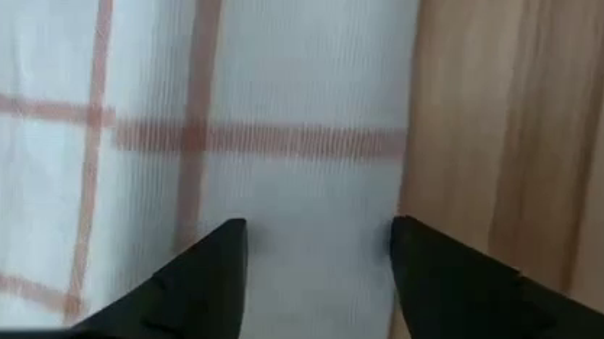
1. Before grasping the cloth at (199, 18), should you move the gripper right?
nope
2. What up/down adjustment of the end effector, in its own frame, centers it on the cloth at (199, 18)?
4.8 centimeters up
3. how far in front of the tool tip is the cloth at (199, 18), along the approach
4.4 centimeters
